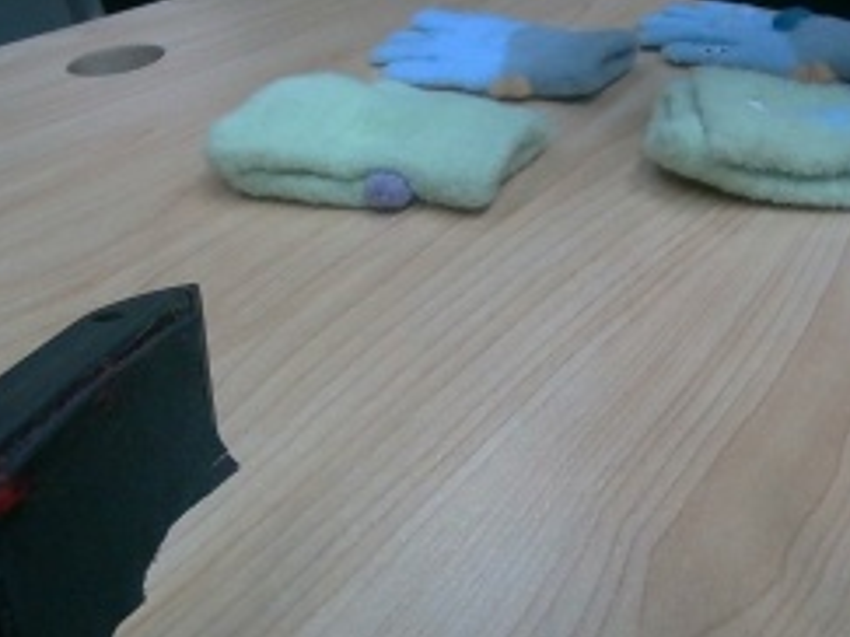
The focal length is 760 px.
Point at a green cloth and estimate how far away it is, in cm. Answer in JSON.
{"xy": [330, 127], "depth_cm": 27.0}
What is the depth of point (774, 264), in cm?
22.6
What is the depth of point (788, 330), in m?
0.201
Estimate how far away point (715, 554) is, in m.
0.148
